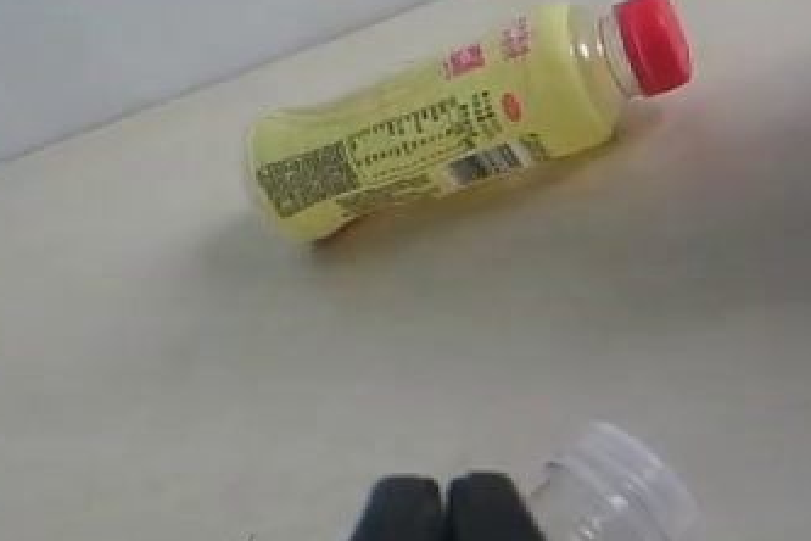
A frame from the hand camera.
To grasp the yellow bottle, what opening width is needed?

It's about 2.3 inches across.

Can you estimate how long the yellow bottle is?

About 7.9 inches, I think.

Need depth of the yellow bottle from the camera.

About 19.5 inches.

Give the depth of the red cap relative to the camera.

Around 19.4 inches.

